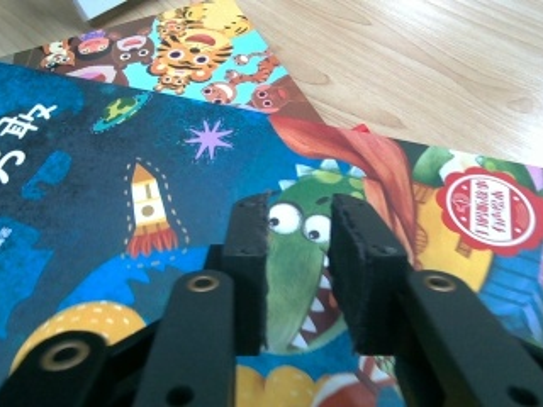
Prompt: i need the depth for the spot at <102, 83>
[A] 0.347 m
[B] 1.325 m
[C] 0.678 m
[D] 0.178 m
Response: [D]

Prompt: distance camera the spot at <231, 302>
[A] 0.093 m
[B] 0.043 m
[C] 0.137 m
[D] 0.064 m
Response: [D]

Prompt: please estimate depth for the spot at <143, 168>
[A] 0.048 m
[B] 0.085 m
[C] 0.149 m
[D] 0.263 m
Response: [C]

